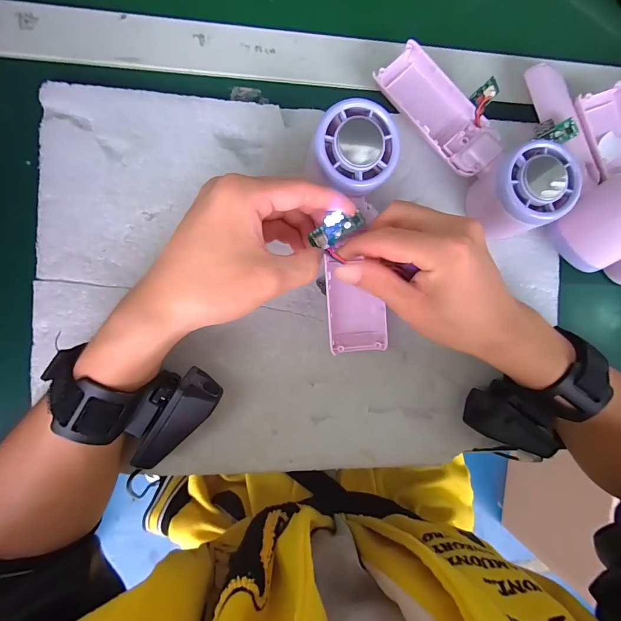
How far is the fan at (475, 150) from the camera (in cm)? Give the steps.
Edges: (398, 56), (556, 220)
Physical size ≈ 16.8 cm
Size in pixels = √((556 - 398)² + (220 - 56)²) = 228 px
Focal length ≈ 350 px
Distance = focal length · physical size / size in pixels = 350 · 16.8 / 228 = 25.8 cm
